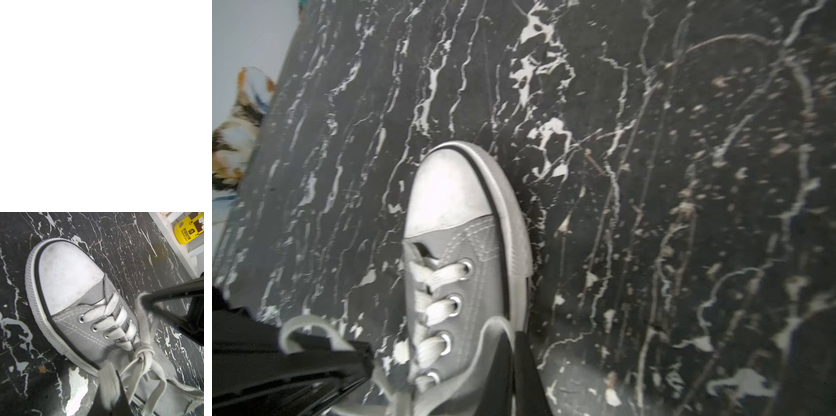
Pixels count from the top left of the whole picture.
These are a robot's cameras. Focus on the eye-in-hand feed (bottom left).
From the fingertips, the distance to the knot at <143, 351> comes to 5 centimeters.
